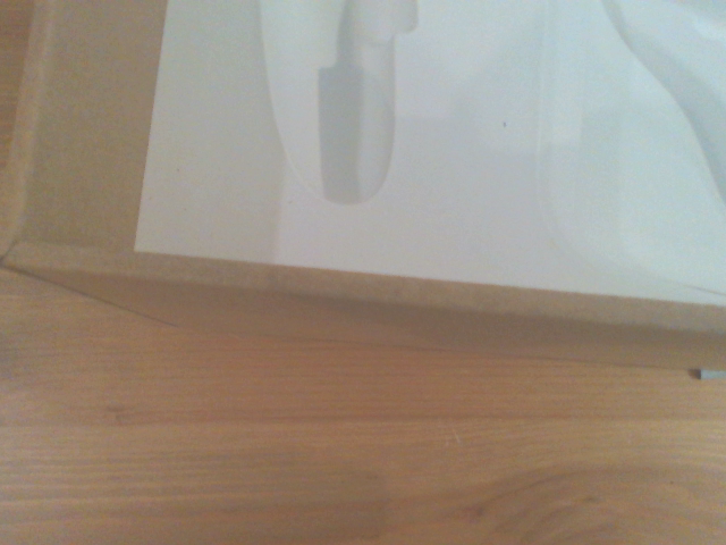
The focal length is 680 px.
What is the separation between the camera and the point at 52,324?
25.1 centimetres

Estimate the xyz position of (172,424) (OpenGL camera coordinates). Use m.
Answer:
(-0.066, -0.051, -0.245)

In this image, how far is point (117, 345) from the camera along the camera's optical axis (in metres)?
0.250

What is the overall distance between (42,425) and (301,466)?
0.093 metres

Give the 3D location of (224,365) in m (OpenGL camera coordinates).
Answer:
(-0.049, -0.031, -0.249)

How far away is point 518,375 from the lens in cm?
24.9

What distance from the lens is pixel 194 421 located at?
0.805ft

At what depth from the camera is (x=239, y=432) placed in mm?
245

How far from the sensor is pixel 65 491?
9.51 inches

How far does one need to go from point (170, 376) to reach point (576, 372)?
0.480 feet

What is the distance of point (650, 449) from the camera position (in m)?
0.245

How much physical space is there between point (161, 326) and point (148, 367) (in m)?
0.015

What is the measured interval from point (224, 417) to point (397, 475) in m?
0.065

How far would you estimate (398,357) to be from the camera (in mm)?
249

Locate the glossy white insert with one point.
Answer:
(477,148)
